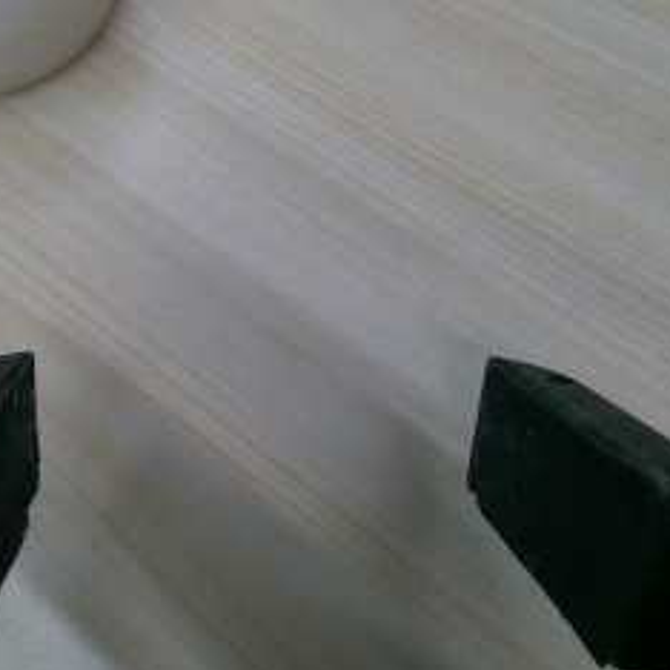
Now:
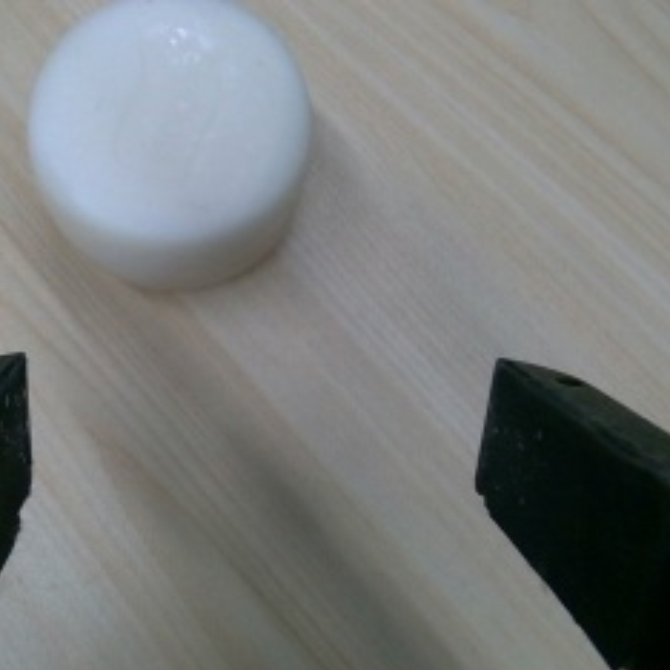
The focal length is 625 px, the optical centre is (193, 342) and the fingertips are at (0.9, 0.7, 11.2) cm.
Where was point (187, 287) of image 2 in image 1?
[12, 88]
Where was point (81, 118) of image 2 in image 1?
out of view
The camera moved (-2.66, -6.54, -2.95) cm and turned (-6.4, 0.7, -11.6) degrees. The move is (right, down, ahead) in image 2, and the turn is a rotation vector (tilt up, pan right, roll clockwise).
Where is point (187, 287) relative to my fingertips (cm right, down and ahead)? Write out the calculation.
Match in image 1: (12, 88)
Lens distortion: small
Corrected for the turn = (12, 88) rotated by (6.4, -0.7, 11.6) degrees = (59, -33)
Parallax in y = -33 - 287 = -320 px
Pixels from centre = -33 - 342 = -375 px
Depth = (focal length * move down - pixels from centre * move ahead) / parallax = (625 * (-6.54) - (-375) * (-2.95)) / (-320) = (-4087.5 - 1106.25) / (-320) = -5193.75 / (-320) = 16.2 cm
Right of the camera = (x - centre x) * depth / focal length = (187 - 193) * 16.2 / 625 = -0.2 cm
Down from the camera = (y - centre y) * depth / focal length = (287 - 342) * 16.2 / 625 = -1.4 cm
From the fingertips = (right, down, depth) - fingertips = (-0.2, -1.4, 16.2) - (0.9, 0.7, 11.2) = (-1.1, -2.1, 5.0) cm
Between the fingers? no
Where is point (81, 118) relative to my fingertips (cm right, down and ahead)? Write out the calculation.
Match in image 1: out of view, so can't triangulate
Estimated depth ~ 13.6 cm
Right of the camera = (x - centre x) * depth / focal length = (81 - 193) * 13.6 / 625 = -2.4 cm
Down from the camera = (y - centre y) * depth / focal length = (118 - 342) * 13.6 / 625 = -4.9 cm
From the fingertips = (right, down, depth) - fingertips = (-2.4, -4.9, 13.6) - (0.9, 0.7, 11.2) = (-3.3, -5.6, 2.4) cm
Between the fingers? no
